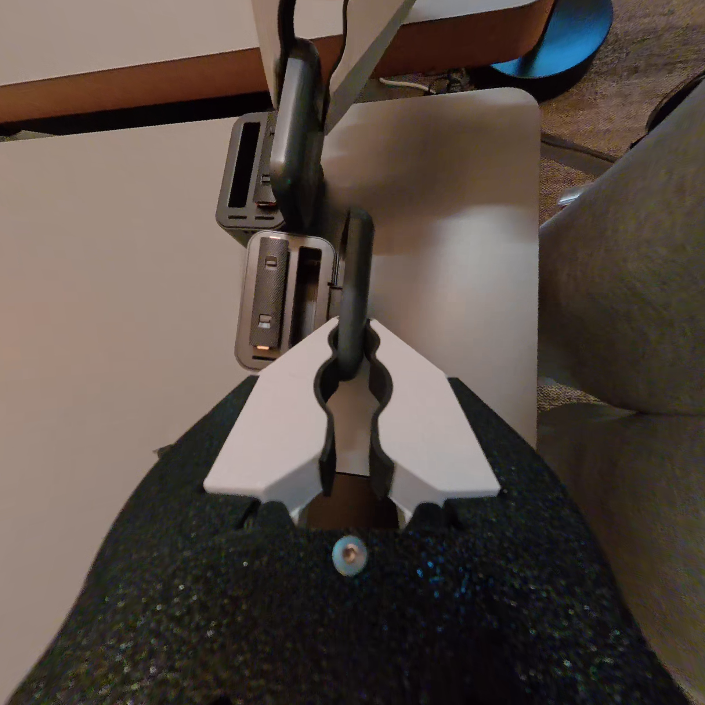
Operator: Tell me how far it is between pixel (353, 132) and pixel (301, 49). Use centimeters. A rough figure will do. Write numbers in words.
Robot: ten centimetres
Operator: Where along the depth axis is pixel (168, 87), counting from the camera, in centimeters? A rough figure will do. Write numbers in words.
Robot: twenty-five centimetres
Operator: What's the range from the camera to pixel (353, 132), in centimeters? A rough figure will do. Write numbers in words.
Robot: twenty-two centimetres
Operator: Estimate how far from the lens pixel (30, 156) is. Use centimeters. A rough figure will do. Write numbers in words.
Robot: twenty-eight centimetres
Operator: Next, the distance between pixel (168, 87) and pixel (298, 421). Use centimeters. A rough figure will do. Write numbers in words.
Robot: thirty-three centimetres
Operator: Distance of pixel (20, 14) from the lens, in centimeters? A rough figure will do. Write numbers in words.
Robot: twenty-seven centimetres
Operator: I want the one farther from the camera, pixel (301, 49) or pixel (454, 113).
Robot: pixel (454, 113)
Operator: From the viewpoint of this shot, is pixel (298, 421) under 10 centimetres away? True or false?
Robot: true
